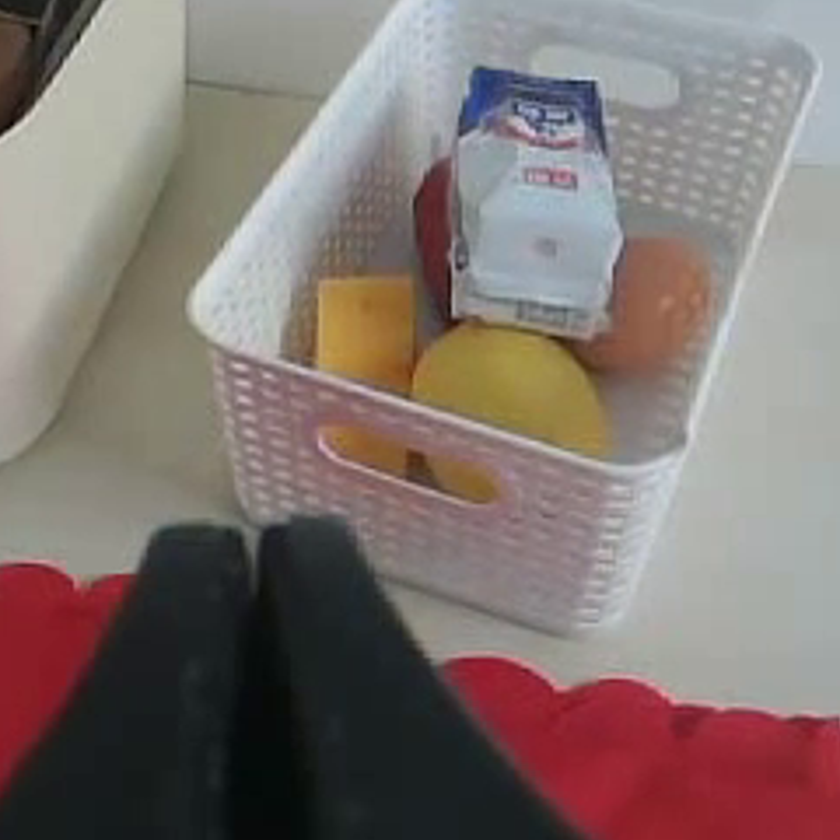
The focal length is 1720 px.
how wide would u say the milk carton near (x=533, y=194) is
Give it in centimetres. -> My estimate is 4.8 centimetres.
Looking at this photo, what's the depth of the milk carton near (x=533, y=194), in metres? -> The camera is 0.533 metres from the milk carton near (x=533, y=194).
